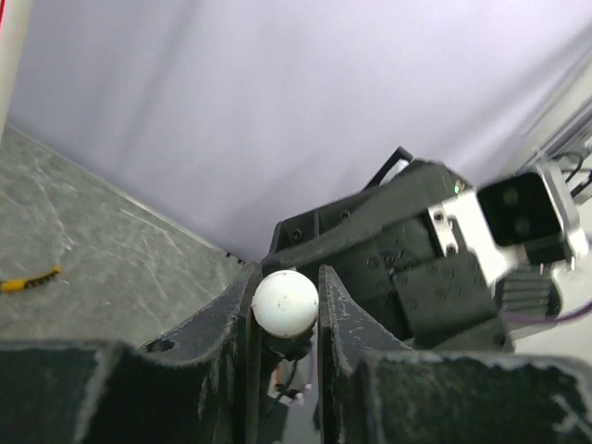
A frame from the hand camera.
### Estimate the distance between the camera and the spot at 479,69. Use a full sentence.
The camera sees the spot at 479,69 at a depth of 72.4 cm.

### Is the spot at 312,110 further back in the scene than the spot at 140,341?
yes

### Guess how far the spot at 162,269 is from the lens. Use a full sentence.
The estimated depth of the spot at 162,269 from the camera is 75.4 cm.

### How do the spot at 225,228 and the spot at 146,312 compare, which is closer to the camera? Use a full sentence.
In the depth comparison of the spot at 225,228 and the spot at 146,312, the closer one is the spot at 146,312.

### Depth estimate for the spot at 259,128, please. Use a full sentence.
The spot at 259,128 lies at roughly 80.8 cm from the camera.

### How far from the spot at 259,128 is the spot at 312,110? Use a full sentence.
Going straight from the spot at 312,110 to the spot at 259,128 covers 11.2 cm.

